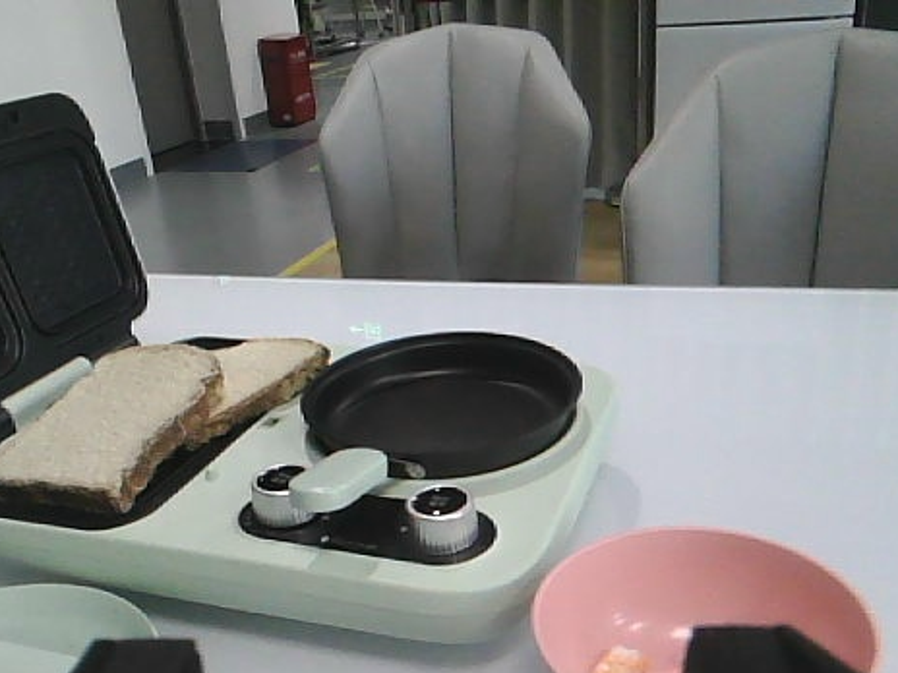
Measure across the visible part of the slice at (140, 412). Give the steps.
Real size ≈ 13.4 cm
Opposite edges: (36, 502), (209, 353)
Size in the image = √((209 - 36)² + (502 - 353)²) = 228 px
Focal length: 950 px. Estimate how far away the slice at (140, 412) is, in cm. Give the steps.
Distance from the camera = focal length × real size / size in the image = 950 × 13.4 / 228 = 55.8 cm
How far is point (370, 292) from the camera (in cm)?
96.1
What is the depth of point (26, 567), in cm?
52.5
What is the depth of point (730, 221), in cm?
127.9
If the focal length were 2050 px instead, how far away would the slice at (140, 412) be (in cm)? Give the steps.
Distance from the camera = focal length × real size / size in the image = 2050 × 13.4 / 228 = 120.5 cm
